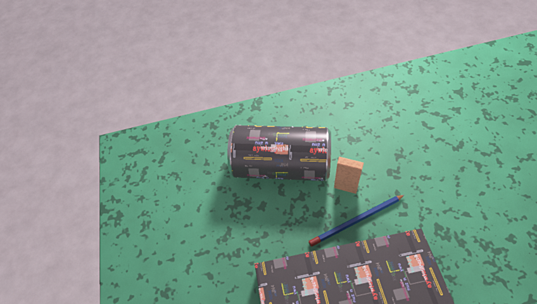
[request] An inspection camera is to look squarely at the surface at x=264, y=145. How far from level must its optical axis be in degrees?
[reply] 72
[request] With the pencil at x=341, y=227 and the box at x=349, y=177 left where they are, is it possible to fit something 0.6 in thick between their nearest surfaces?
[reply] Yes
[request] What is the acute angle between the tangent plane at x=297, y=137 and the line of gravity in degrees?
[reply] 87
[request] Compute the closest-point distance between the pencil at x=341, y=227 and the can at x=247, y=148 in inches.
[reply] 2.1
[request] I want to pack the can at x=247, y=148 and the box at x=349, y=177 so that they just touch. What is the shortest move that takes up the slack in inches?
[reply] 0.3
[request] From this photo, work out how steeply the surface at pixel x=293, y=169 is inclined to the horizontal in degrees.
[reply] 68
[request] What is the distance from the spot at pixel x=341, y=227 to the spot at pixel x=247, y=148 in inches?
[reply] 5.7
